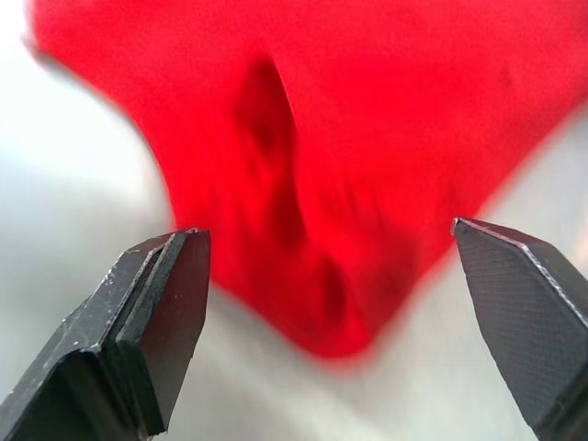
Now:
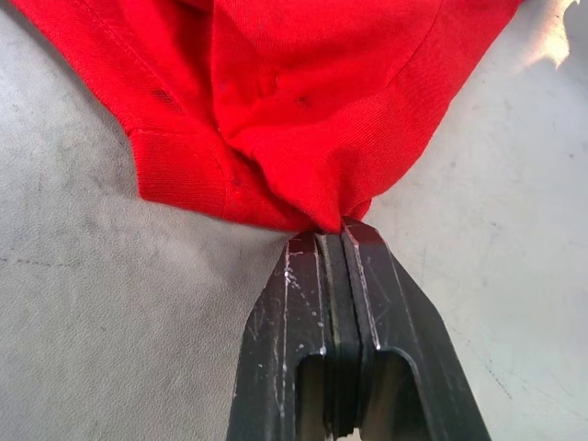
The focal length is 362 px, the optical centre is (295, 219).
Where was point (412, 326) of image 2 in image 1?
on the gripper
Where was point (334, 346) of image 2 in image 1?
on the gripper
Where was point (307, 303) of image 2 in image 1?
on the gripper
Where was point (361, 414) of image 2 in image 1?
on the gripper
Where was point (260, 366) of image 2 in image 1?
on the gripper
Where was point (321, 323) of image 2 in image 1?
on the gripper
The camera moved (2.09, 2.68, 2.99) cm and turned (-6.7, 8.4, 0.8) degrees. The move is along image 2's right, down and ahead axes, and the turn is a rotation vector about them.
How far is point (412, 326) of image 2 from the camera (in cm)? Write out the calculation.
In image 1: it moves with the camera, so can't triangulate
Estimated depth ≈ 5.8 cm
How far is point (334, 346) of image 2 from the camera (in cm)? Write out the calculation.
In image 1: it moves with the camera, so can't triangulate
Estimated depth ≈ 5.8 cm
